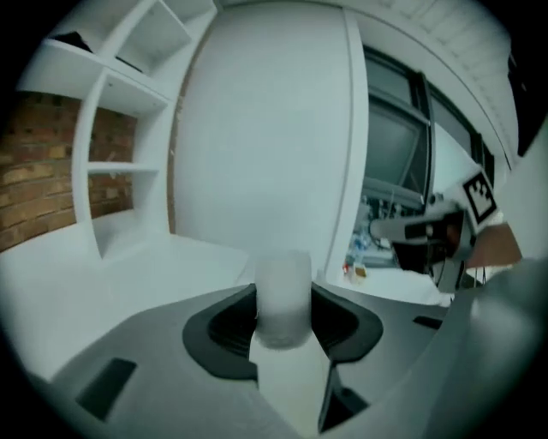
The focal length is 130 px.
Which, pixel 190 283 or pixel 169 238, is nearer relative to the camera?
pixel 190 283

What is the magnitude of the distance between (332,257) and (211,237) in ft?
2.399

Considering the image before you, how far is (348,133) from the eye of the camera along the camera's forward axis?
1.804ft

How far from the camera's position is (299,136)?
0.577 metres

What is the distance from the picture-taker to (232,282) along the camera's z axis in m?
0.281

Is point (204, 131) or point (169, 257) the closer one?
point (169, 257)

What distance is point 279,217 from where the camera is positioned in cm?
68.2

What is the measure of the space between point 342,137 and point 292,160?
29.2cm

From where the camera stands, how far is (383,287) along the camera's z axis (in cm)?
79.6

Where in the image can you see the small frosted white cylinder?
(282, 288)

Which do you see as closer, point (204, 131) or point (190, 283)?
point (190, 283)

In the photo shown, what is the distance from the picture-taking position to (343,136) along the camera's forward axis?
0.557 metres

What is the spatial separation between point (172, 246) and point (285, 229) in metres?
0.519

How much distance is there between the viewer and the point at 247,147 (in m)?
0.608

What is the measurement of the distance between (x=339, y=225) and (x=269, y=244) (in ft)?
1.317

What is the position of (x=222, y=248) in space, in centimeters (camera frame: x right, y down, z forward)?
(-18.6, 9.8, 41.7)

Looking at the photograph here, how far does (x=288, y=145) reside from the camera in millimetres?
592

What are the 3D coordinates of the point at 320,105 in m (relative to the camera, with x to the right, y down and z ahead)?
(0.227, -0.590, 0.523)
